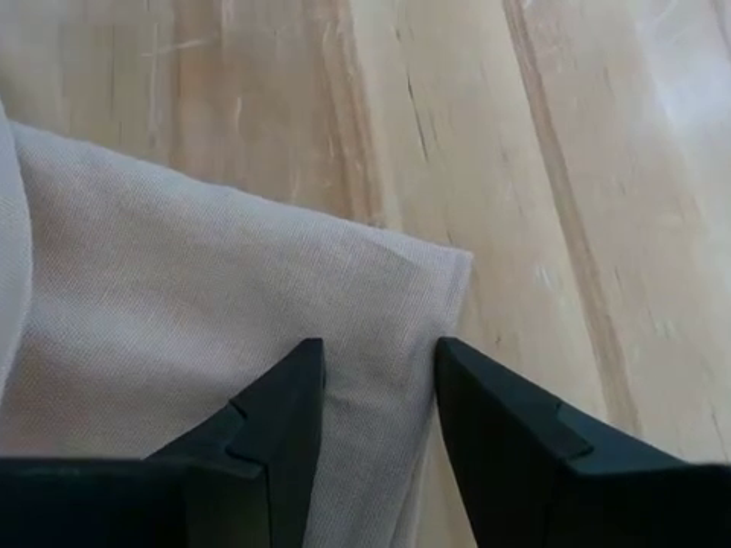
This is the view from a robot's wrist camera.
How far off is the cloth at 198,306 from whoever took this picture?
0.114 metres
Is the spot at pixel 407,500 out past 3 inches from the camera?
yes
